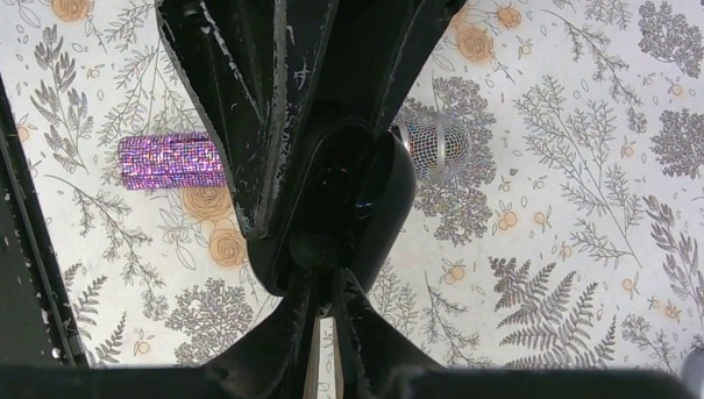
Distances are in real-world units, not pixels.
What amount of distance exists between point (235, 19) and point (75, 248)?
0.873ft

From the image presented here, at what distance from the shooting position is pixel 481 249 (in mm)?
387

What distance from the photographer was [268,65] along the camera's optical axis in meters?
0.141

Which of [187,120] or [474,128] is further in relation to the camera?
[474,128]

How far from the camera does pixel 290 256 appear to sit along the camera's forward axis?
15.5cm

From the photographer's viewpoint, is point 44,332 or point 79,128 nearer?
point 44,332

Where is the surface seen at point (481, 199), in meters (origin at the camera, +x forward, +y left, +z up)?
(0.393, -0.099, 0.000)

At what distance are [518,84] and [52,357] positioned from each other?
400mm

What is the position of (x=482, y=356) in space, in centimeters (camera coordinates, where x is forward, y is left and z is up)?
(37.5, -9.7, -11.7)

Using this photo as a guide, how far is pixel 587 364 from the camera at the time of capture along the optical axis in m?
0.387

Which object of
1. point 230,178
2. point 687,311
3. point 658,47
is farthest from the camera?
point 658,47

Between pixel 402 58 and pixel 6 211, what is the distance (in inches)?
12.50

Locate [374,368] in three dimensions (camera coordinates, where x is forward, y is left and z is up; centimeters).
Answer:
(7.6, -0.3, -2.6)

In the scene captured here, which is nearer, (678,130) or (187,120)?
(187,120)

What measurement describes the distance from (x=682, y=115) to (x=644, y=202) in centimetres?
8.4

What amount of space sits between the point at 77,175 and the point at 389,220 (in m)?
0.286

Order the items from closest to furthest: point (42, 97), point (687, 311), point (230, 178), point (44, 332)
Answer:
point (230, 178), point (44, 332), point (42, 97), point (687, 311)

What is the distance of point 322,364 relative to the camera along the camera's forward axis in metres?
0.355

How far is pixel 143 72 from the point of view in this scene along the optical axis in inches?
14.37

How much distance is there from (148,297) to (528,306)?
281 mm

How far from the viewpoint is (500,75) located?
410mm

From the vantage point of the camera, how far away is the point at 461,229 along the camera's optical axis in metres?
0.387

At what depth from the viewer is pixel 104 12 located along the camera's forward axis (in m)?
0.367
